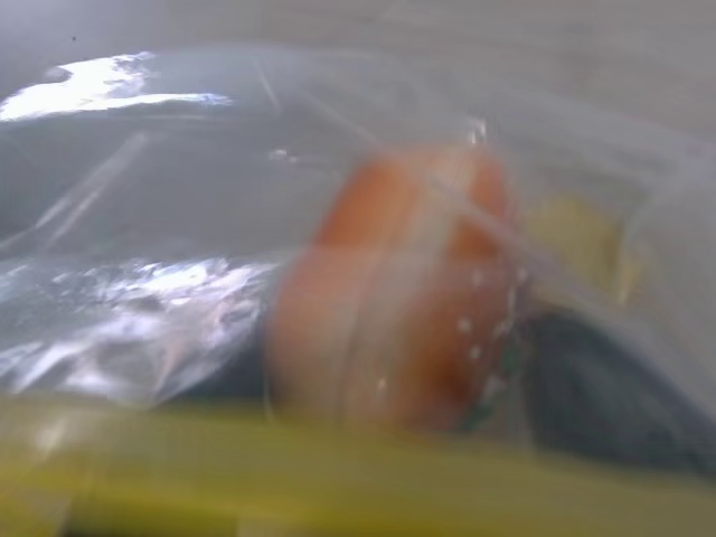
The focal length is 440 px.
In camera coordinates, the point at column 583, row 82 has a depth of 6.5 inches.
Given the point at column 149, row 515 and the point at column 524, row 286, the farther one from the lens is the point at column 524, row 286.
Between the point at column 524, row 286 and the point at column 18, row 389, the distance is 4.0 inches.
